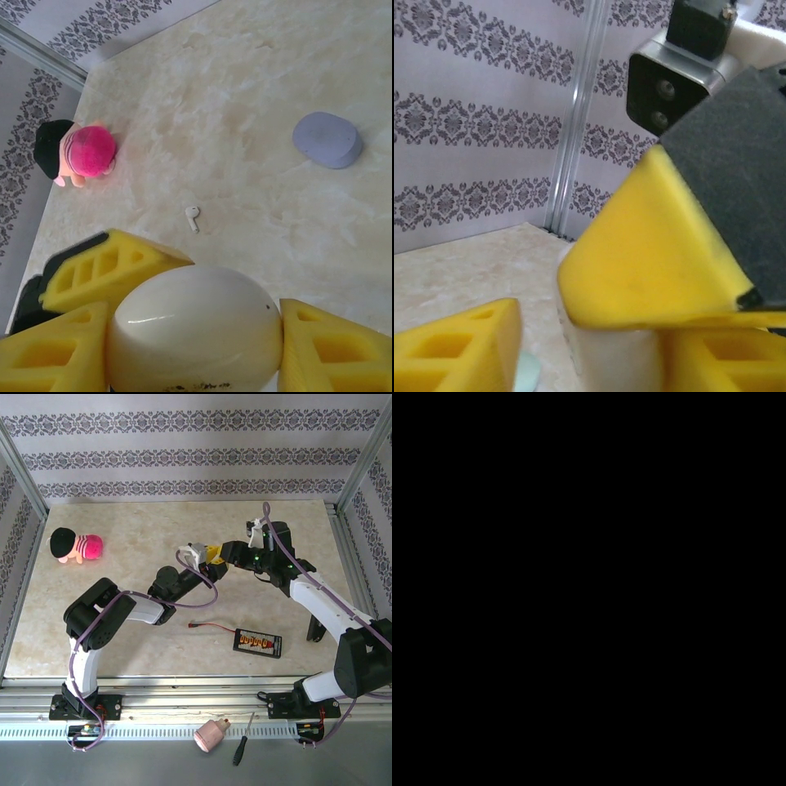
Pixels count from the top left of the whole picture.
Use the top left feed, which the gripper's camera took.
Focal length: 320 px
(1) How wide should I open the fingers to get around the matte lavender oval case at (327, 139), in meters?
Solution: That'd be about 0.060 meters.
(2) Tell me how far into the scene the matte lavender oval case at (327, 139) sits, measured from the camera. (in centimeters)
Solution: Roughly 27.2 centimeters.
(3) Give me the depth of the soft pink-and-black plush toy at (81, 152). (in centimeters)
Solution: Close to 52.6 centimeters.
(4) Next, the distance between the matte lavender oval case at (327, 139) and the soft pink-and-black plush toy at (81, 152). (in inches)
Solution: approx 15.3 inches
